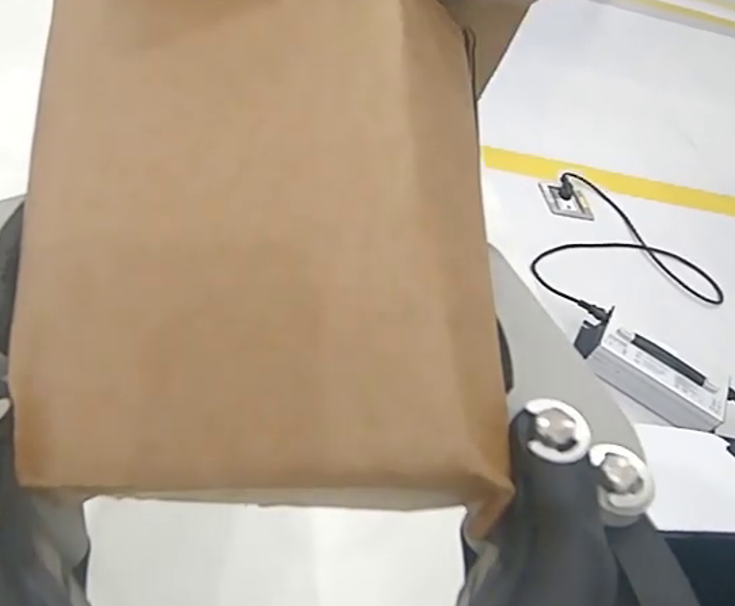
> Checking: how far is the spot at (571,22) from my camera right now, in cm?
264.8
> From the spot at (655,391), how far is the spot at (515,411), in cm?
129.2
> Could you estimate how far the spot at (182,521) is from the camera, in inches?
10.2
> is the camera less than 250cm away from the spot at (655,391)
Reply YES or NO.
YES
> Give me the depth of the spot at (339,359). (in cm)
8.5
